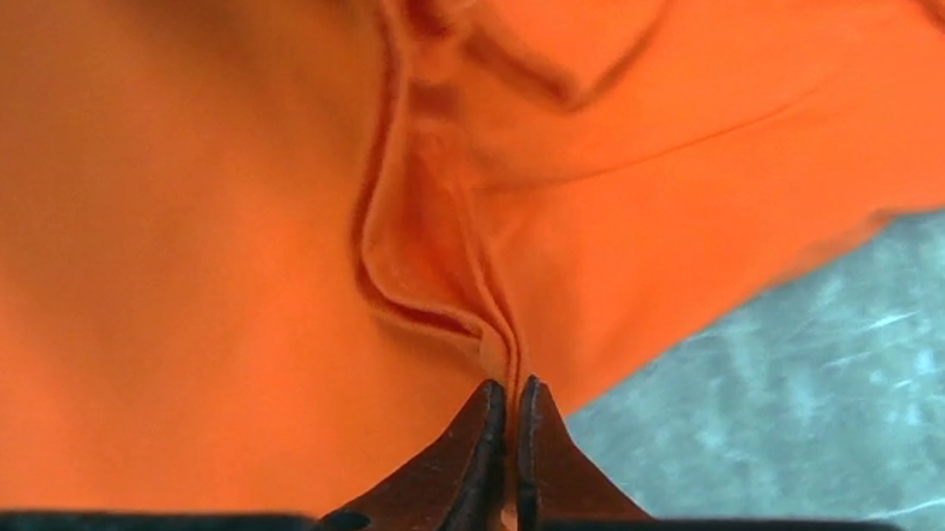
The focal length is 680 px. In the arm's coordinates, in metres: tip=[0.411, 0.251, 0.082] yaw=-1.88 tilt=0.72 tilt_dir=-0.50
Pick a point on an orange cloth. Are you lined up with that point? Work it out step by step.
Orange cloth: pixel (323, 166)
Going straight down, the gripper lands at: (494, 352)
Error right in the picture ≈ -0.045 m
Error up in the picture ≈ 0.052 m
Picture right, in the arm's axes = (cos(yaw), sin(yaw)) = (cos(-1.88), sin(-1.88)) = (-0.304, -0.953)
Picture up, in the arm's axes = (-sin(yaw), cos(yaw)) = (0.953, -0.304)
Move = error right × picture right + error up × picture up = -0.045 × (-0.304, -0.953) + 0.052 × (0.953, -0.304) = (0.063, 0.027) m
Goal = tip + move = (0.411, 0.251) + (0.063, 0.027) = (0.474, 0.278) m
Distance to move = √(0.063² + 0.027²) = 0.069 m
Lined up (within 0.02 m)? 0.069 ≥ 0.02, so no
